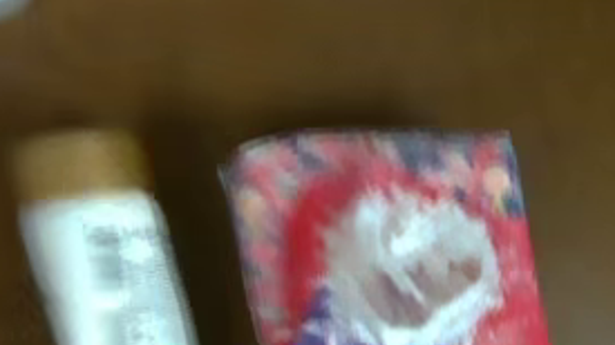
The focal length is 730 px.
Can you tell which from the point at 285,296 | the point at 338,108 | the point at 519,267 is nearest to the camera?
the point at 285,296

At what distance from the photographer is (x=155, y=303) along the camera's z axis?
0.300 meters

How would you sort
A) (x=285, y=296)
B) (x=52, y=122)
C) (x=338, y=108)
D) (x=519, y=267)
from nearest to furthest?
1. (x=285, y=296)
2. (x=519, y=267)
3. (x=52, y=122)
4. (x=338, y=108)

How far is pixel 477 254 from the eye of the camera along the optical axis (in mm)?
314

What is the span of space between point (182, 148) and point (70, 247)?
0.083 metres

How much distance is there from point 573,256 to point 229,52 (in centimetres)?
21.3

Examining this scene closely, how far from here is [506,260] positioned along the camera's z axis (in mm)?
317

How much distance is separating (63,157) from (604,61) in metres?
0.297

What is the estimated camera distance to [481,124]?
1.293ft

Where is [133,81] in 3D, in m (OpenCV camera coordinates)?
(-0.079, -0.041, 0.366)

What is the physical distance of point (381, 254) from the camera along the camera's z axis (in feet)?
0.992

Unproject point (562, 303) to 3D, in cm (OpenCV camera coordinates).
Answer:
(14.1, 7.2, 38.2)

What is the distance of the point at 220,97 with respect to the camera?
372 millimetres

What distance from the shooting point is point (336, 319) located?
0.294 metres

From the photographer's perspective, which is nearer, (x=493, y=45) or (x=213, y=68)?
(x=213, y=68)

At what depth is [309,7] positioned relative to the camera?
38.9cm

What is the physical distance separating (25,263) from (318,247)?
13.4cm

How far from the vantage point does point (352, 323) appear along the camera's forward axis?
0.966 ft

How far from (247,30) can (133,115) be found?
70 millimetres

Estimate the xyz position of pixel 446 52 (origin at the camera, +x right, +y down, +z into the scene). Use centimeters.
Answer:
(7.6, -6.5, 39.9)

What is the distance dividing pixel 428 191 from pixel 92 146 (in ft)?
0.455

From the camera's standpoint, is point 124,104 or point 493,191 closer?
point 493,191

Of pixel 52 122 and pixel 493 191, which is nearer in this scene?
pixel 493 191
